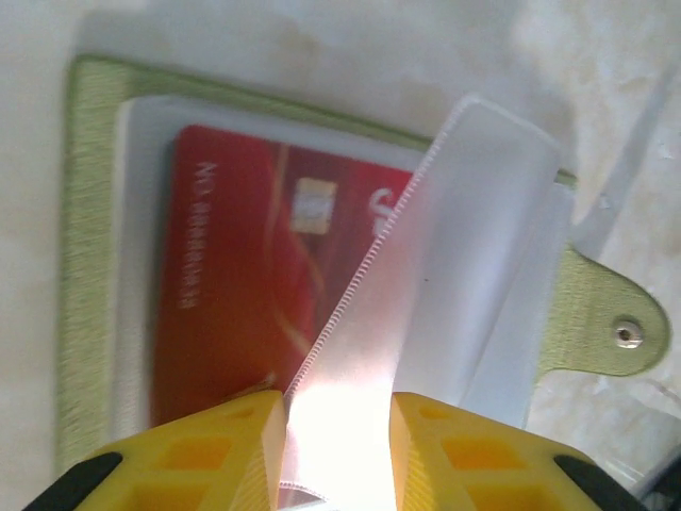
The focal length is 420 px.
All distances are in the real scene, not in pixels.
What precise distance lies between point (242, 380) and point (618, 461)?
26.8cm

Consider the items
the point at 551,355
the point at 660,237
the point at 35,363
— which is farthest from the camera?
the point at 660,237

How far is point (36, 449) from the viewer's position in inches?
3.06

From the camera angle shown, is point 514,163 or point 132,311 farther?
point 514,163

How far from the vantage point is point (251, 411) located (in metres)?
0.080

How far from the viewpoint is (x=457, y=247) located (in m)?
0.117

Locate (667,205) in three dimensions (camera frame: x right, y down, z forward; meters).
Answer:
(0.168, -0.027, 0.208)

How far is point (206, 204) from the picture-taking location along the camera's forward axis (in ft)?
0.248

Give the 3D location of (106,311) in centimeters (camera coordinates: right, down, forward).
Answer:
(-4.3, 1.0, 7.8)

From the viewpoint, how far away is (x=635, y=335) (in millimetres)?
152

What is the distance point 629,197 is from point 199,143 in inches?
7.51

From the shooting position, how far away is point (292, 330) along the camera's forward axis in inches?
3.56

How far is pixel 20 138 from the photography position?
67 millimetres

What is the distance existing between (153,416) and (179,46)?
7.0 centimetres

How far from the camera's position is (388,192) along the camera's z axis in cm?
9.8

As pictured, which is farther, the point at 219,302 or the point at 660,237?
the point at 660,237
